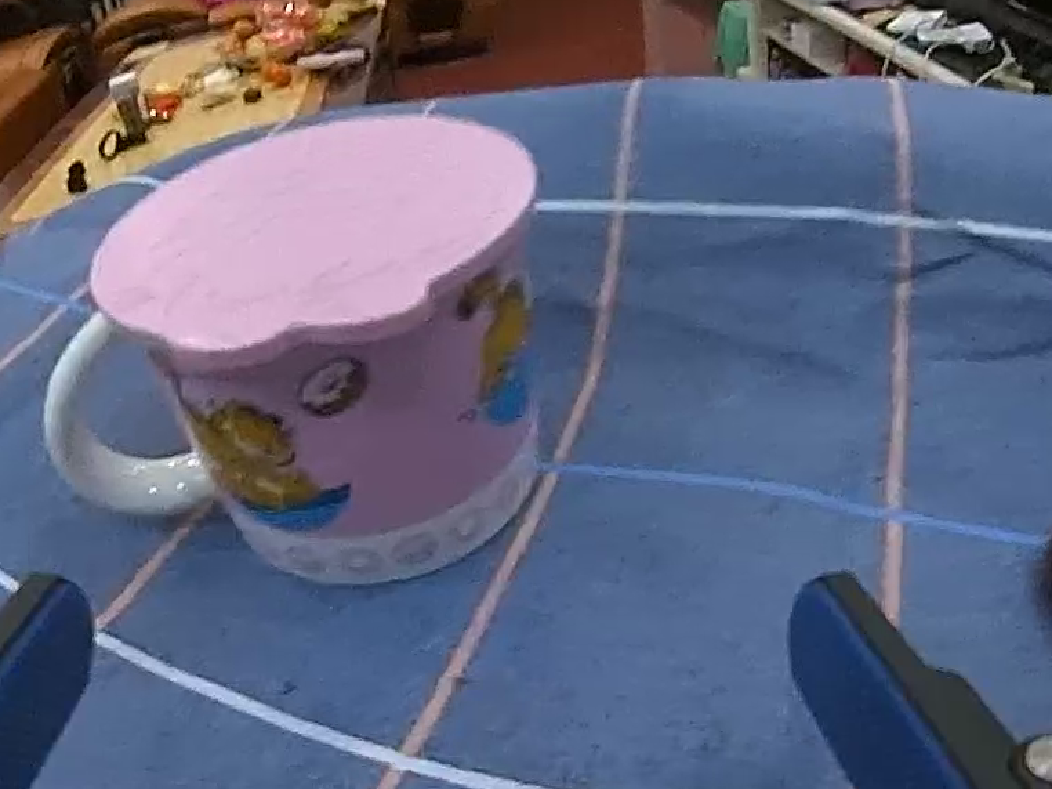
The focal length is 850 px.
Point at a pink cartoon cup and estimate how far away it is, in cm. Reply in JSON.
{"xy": [326, 297], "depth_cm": 15.3}
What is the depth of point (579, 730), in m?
0.154
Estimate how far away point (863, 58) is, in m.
1.588
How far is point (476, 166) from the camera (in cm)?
18.7
